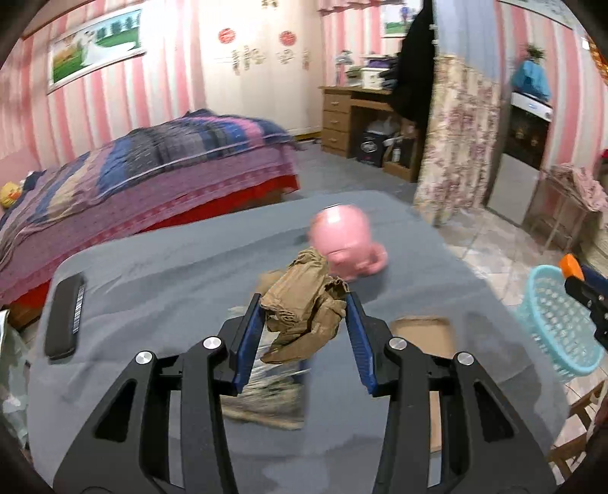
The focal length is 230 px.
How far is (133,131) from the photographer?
187.5 centimetres

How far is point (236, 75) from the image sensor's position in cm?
191.5

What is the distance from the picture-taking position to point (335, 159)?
2203 millimetres

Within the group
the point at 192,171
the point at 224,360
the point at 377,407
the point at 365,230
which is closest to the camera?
the point at 224,360

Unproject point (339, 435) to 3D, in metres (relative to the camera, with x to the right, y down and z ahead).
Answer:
(0.030, 0.162, 0.145)

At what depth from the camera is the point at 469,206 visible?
52.56 inches

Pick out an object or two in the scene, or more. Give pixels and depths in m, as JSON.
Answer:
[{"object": "crumpled brown paper wad", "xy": [304, 304], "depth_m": 0.098}, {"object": "grey table", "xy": [152, 274], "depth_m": 0.281}]

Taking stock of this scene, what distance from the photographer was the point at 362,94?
179.6 centimetres

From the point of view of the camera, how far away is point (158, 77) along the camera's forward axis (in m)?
1.808

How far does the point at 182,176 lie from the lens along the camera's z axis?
0.917 metres

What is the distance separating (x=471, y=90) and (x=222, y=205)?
4.591 ft

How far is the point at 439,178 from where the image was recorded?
0.973m

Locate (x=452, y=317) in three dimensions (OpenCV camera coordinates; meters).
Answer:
(0.178, 0.091, 0.230)

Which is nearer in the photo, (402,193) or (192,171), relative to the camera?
(192,171)

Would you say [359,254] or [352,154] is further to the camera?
[352,154]

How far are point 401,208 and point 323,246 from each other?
0.238 meters

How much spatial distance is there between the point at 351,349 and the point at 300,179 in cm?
171.6

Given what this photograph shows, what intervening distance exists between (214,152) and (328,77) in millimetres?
2394
